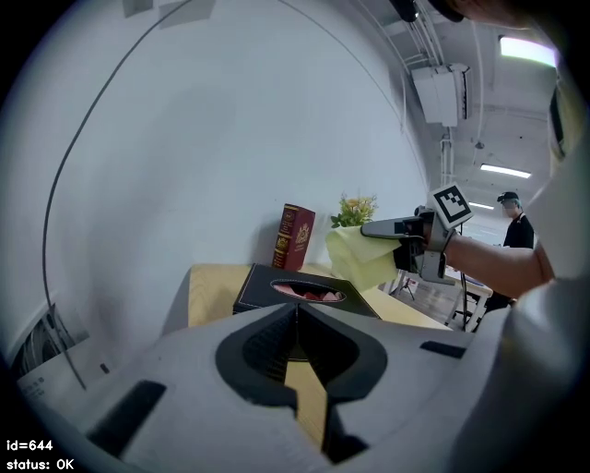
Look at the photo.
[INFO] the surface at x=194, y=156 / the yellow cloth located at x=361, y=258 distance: 46.3 centimeters
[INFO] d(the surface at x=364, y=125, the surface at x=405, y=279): 247.8 centimeters
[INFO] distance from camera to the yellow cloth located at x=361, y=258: 23.9 centimeters
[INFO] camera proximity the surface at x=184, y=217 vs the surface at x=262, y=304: the surface at x=262, y=304
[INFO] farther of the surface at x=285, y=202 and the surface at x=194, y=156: the surface at x=285, y=202
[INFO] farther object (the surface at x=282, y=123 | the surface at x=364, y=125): the surface at x=364, y=125
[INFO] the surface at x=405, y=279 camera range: 200.9 centimeters
